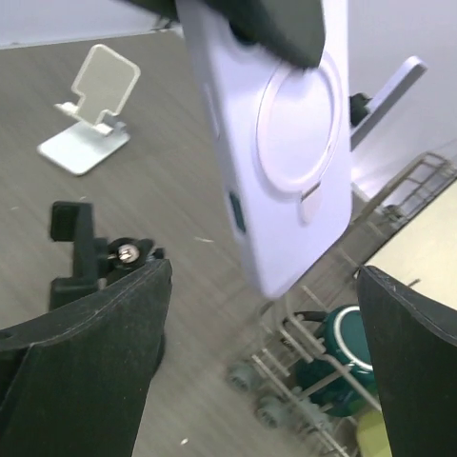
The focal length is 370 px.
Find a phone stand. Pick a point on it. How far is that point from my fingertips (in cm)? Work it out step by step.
Where the fingertips would meet: at (261, 273), depth ≈ 14.9 cm
Phone stand: at (108, 76), depth ≈ 45.8 cm
Forward = object depth - fingertip depth = 45.8 - 14.9 = 30.9 cm
Right of the fingertips ≈ -19.6 cm
Down from the fingertips ≈ -20.5 cm
Total distance = sqrt(forward^2 + right^2 + down^2) = sqrt(30.9^2 + (-19.6)^2 + (-20.5)^2) = 41.9 cm
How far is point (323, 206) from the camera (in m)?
0.170
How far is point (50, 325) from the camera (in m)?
0.082
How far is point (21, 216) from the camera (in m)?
0.414
